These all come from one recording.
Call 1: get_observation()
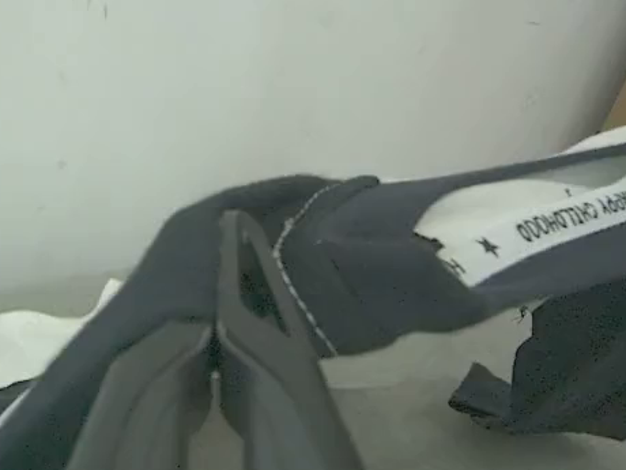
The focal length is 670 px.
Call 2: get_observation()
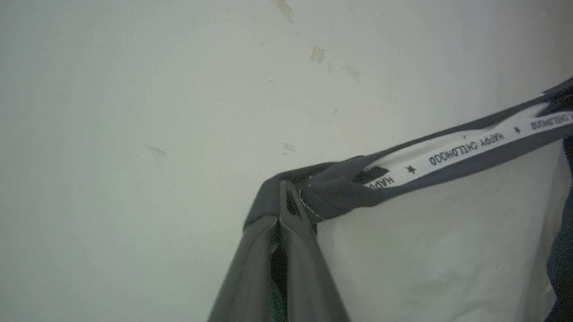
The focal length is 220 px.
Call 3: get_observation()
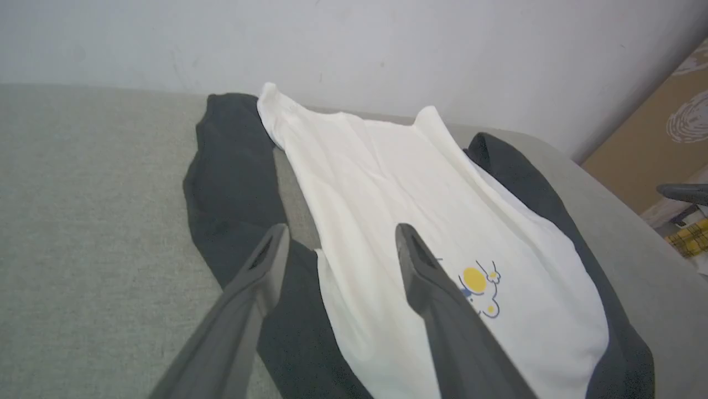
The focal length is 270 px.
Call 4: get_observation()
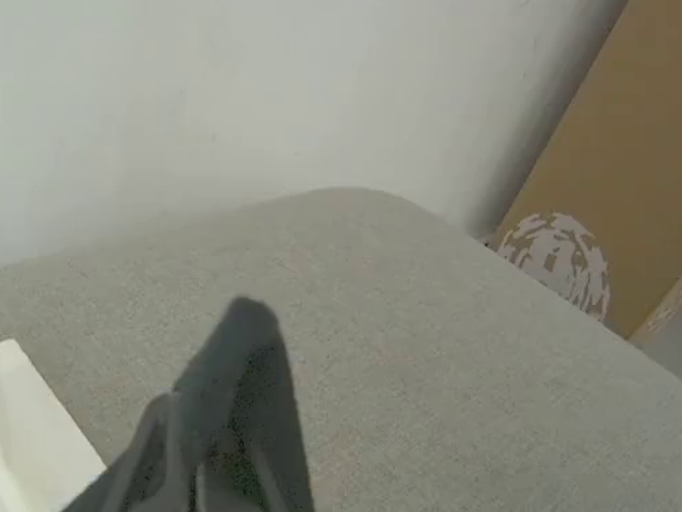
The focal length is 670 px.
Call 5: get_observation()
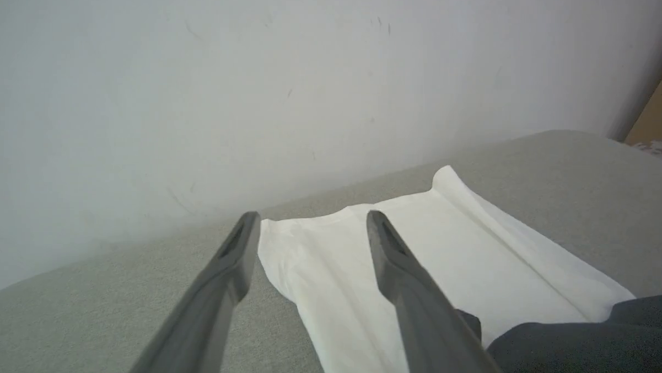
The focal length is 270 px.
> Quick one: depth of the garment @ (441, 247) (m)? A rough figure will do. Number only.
0.30
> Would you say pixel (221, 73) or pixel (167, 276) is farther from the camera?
pixel (221, 73)
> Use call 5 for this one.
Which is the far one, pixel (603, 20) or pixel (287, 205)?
pixel (603, 20)
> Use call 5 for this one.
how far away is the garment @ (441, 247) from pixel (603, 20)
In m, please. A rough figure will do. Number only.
0.75
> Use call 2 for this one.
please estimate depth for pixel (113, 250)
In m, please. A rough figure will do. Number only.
0.18
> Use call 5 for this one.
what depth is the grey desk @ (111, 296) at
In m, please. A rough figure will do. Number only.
0.29
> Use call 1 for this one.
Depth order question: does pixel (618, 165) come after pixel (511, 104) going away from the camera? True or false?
false
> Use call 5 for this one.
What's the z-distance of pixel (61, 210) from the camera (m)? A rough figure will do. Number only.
0.42
